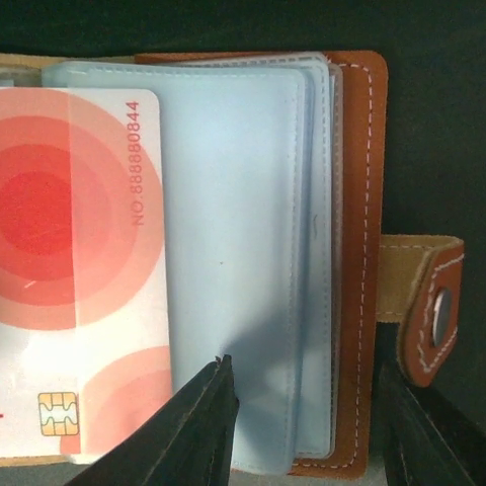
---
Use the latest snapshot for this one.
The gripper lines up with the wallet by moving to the right.
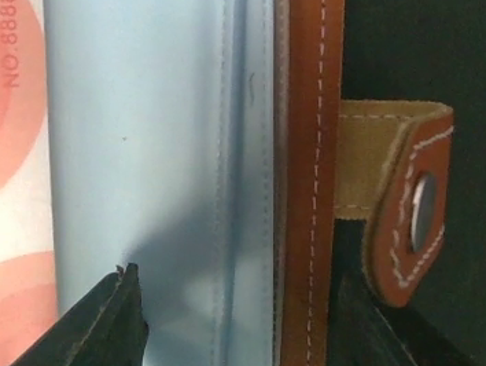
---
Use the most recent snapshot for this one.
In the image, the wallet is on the right.
